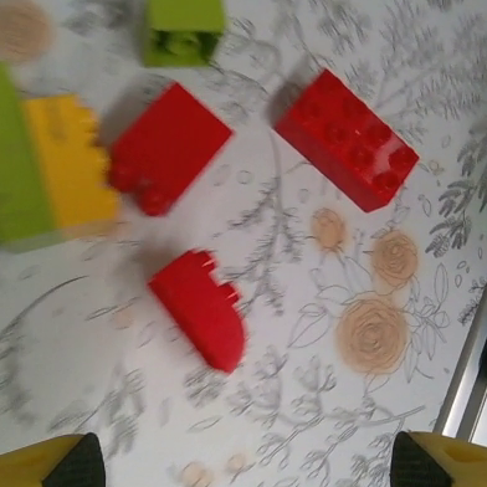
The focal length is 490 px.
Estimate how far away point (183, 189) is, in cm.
18.7
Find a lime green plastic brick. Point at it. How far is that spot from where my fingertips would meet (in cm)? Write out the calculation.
Where the fingertips would meet: at (247, 456), depth: about 9.4 cm
Lime green plastic brick: at (185, 14), depth: about 19.1 cm
Ahead = object depth - fingertip depth = 19.1 - 9.4 = 9.7 cm
Right of the fingertips: about -2.3 cm
Down from the fingertips: about -14.0 cm
Straight-line distance = sqrt(ahead^2 + right^2 + down^2) = sqrt(9.7^2 + (-2.3)^2 + (-14.0)^2) = 17.2 cm
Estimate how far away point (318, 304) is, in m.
0.232
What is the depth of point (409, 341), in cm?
24.5
